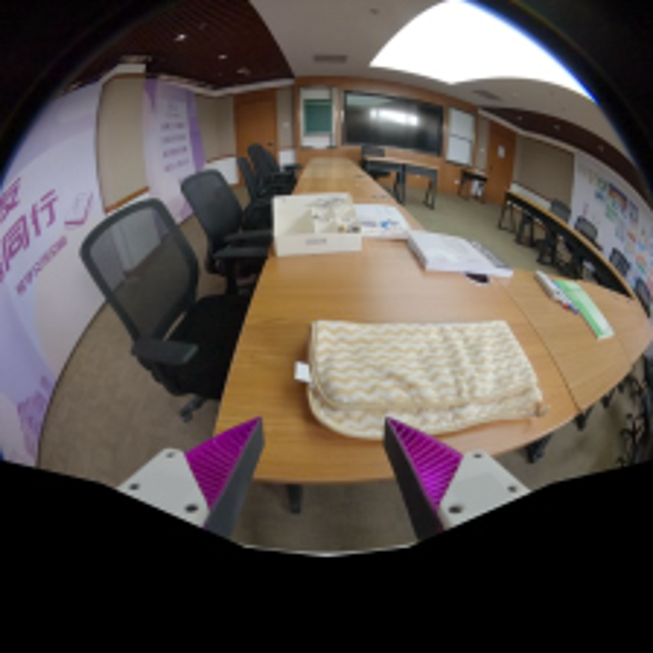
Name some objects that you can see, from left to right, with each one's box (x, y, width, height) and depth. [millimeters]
1. black office chair: [79, 198, 169, 222], 671 mm
2. black office chair: [181, 169, 90, 125], 1155 mm
3. black office chair: [236, 157, 38, 73], 1649 mm
4. black office chair: [248, 143, 49, 52], 2181 mm
5. white box: [274, 192, 87, 65], 637 mm
6. folded striped towel: [309, 321, 236, 119], 309 mm
7. large black screen: [344, 90, 99, 65], 4008 mm
8. white book: [353, 204, 55, 35], 717 mm
9. black office chair: [361, 146, 30, 35], 3892 mm
10. white book: [408, 230, 105, 47], 592 mm
11. wooden door: [484, 120, 32, 84], 4428 mm

